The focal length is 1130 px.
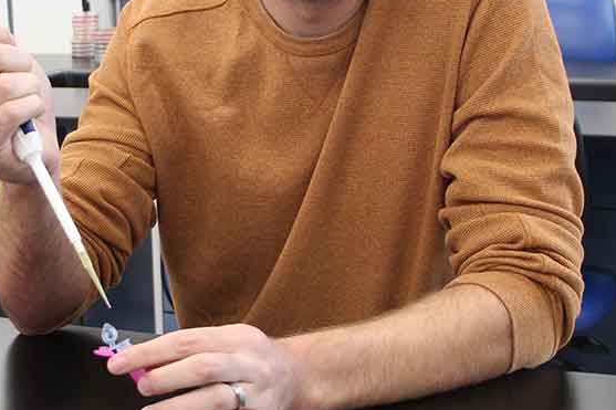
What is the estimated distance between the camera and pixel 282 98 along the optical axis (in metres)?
1.36

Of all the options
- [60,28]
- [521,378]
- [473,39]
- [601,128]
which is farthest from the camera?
[60,28]

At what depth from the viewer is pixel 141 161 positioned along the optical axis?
4.48ft

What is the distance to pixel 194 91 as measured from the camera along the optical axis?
4.51ft

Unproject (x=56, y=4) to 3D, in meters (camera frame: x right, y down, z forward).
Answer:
(-1.11, -0.89, 4.91)

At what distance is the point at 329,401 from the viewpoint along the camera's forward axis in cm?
98

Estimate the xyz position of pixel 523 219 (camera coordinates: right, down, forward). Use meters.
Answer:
(0.22, 0.01, 1.21)

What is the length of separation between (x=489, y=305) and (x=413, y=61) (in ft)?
1.13

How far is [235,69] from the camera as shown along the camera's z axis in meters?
1.37

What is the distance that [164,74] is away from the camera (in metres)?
1.39

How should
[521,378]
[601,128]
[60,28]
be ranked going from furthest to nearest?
[60,28], [601,128], [521,378]

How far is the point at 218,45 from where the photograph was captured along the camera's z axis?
140 cm

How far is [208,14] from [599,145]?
1.16 meters

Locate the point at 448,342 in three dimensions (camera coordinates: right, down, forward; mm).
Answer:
(126, 124, 1060)

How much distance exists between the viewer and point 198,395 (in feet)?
3.02

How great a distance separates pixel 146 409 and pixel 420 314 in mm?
302

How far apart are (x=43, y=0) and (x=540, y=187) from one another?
13.4ft

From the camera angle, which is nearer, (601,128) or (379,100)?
(379,100)

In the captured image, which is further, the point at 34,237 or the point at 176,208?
the point at 176,208

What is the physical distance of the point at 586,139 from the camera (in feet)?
7.61

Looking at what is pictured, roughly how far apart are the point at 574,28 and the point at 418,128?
7.02ft

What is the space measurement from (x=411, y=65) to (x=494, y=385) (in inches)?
16.4
